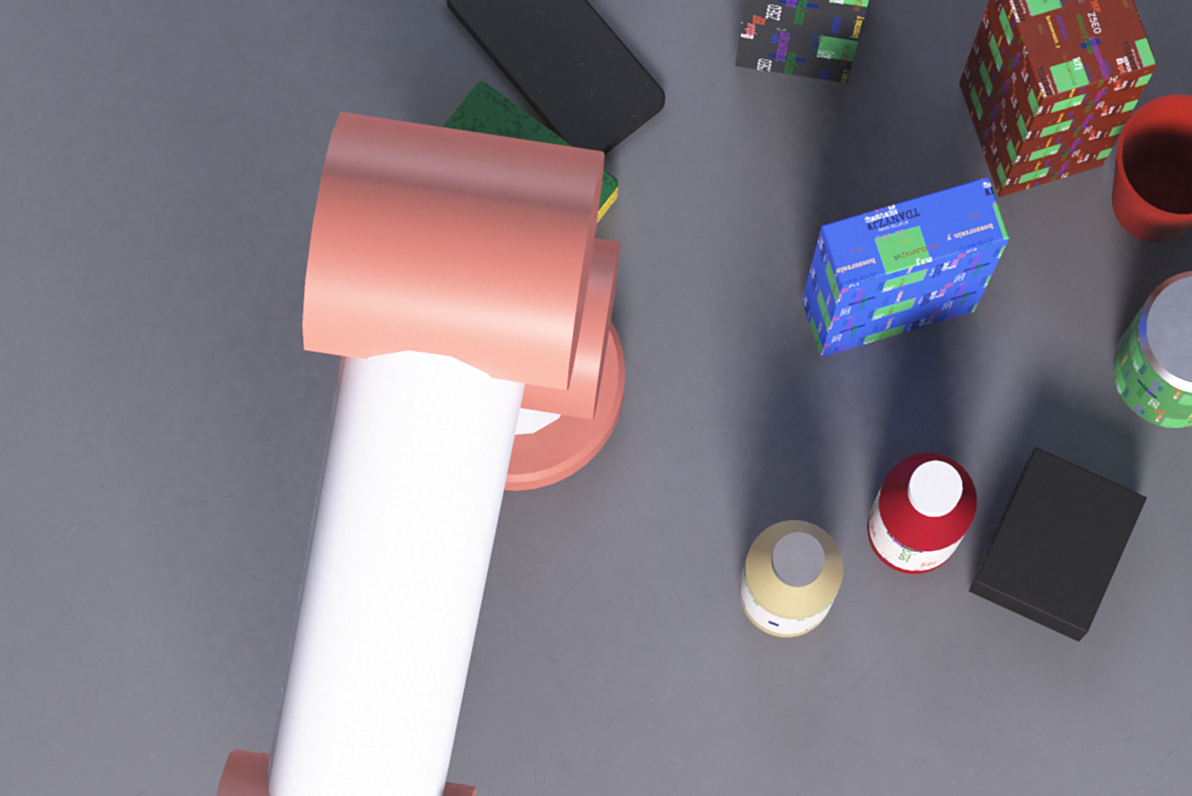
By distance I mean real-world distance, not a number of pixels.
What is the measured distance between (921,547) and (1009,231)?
0.244m

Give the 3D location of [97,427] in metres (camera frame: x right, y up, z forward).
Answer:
(-0.306, -0.018, 2.192)

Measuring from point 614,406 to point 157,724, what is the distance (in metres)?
0.335

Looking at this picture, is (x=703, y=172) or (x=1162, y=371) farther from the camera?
(x=703, y=172)

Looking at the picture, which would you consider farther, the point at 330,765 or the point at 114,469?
the point at 114,469

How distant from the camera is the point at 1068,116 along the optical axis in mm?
2078

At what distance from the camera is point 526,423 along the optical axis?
2.129m

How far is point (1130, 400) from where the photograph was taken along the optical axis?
2181 mm

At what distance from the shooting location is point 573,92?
223.0cm

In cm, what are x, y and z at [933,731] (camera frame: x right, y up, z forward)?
(20.4, -20.1, 215.7)

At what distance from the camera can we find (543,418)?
2.132 m

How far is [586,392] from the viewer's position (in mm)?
1987

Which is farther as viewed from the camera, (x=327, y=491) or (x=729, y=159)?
(x=729, y=159)

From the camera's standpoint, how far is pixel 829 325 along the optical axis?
2.124m

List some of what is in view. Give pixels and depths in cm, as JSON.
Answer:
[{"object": "box", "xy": [903, 267], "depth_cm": 202.9}]

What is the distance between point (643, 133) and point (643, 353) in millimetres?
141

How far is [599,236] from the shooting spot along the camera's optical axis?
2219 mm

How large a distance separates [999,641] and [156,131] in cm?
61.0
